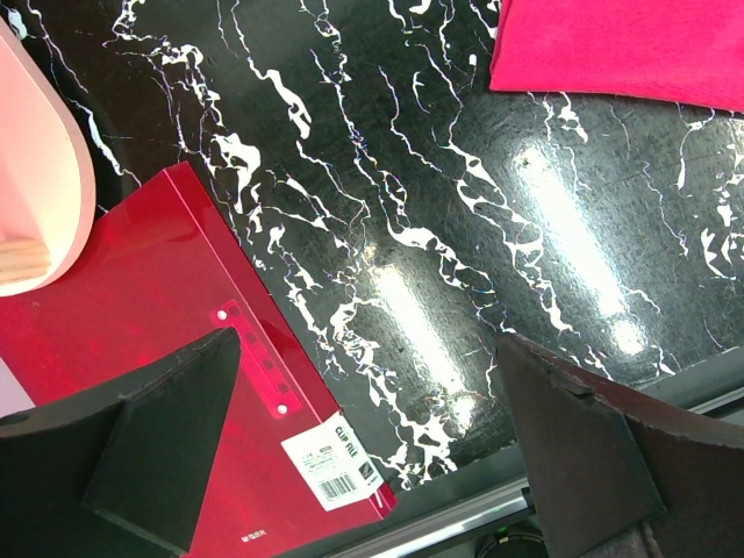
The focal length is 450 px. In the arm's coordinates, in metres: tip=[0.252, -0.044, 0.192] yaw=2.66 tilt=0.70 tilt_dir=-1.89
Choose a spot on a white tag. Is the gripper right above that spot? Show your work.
White tag: pixel (329, 456)
Going straight down, the gripper lands at: (405, 266)
Offset right in the picture ≈ -0.056 m
Offset up in the picture ≈ -0.150 m
Picture right, in the arm's axes = (cos(yaw), sin(yaw)) = (cos(2.66), sin(2.66)) = (-0.886, 0.463)
Picture up, in the arm's axes = (-sin(yaw), cos(yaw)) = (-0.463, -0.886)
Move = offset right × picture right + offset up × picture up = -0.056 × (-0.886, 0.463) + (-0.150) × (-0.463, -0.886) = (0.119, 0.107) m
Goal = tip + move = (0.252, -0.044) + (0.119, 0.107) = (0.371, 0.063) m
Distance to move = √(0.119² + 0.107²) = 0.160 m
Lined up (within 0.02 m)? 0.160 ≥ 0.02, so no
